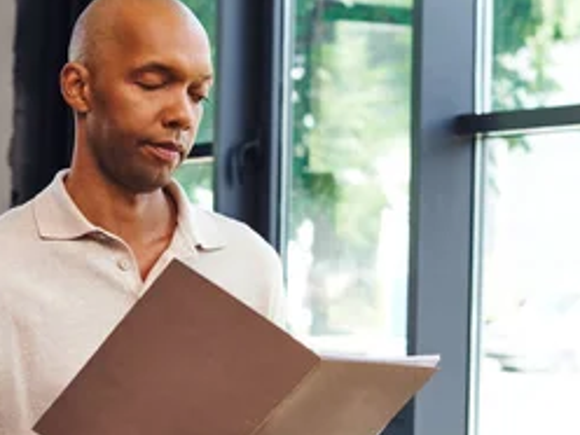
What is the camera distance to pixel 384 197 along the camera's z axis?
382 cm

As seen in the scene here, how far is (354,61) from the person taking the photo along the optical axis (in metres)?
3.93

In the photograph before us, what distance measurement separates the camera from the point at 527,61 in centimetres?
346

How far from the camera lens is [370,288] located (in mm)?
3854

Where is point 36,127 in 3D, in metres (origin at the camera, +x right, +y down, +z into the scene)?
(-0.73, -0.26, 5.09)

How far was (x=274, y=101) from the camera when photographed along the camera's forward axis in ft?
13.7

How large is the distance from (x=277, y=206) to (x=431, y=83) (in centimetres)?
73

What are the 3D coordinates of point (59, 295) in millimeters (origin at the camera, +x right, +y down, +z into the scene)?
(-246, 83, 1883)

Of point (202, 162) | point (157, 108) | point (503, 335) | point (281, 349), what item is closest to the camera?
point (281, 349)

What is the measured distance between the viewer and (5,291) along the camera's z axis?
187 cm

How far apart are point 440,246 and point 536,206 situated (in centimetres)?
21

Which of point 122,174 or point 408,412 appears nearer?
point 122,174

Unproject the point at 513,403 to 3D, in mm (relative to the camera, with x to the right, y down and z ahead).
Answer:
(436, 364, 3481)

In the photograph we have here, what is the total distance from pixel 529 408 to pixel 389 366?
1.82m

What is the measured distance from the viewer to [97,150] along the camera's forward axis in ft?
6.33

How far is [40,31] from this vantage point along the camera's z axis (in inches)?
197

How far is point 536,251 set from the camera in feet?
11.3

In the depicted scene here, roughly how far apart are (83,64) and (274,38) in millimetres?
2305

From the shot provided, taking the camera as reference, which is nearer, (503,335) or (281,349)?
(281,349)

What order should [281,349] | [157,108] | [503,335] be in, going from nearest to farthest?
[281,349] → [157,108] → [503,335]

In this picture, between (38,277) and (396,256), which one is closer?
(38,277)

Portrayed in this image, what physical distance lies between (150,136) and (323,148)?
216cm

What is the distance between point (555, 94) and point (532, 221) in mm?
250
